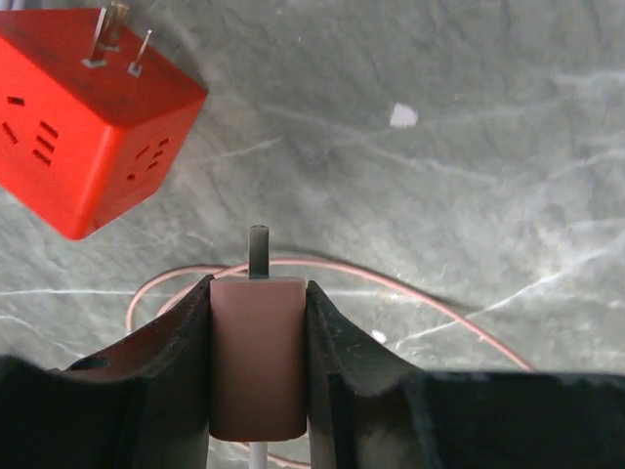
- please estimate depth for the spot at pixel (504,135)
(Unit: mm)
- around 152 mm
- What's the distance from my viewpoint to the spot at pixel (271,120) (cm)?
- around 17 cm
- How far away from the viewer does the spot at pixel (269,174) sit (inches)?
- around 7 in
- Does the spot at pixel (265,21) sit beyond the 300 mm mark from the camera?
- no
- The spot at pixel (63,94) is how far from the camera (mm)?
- around 125 mm
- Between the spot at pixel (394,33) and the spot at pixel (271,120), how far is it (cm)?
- around 6 cm
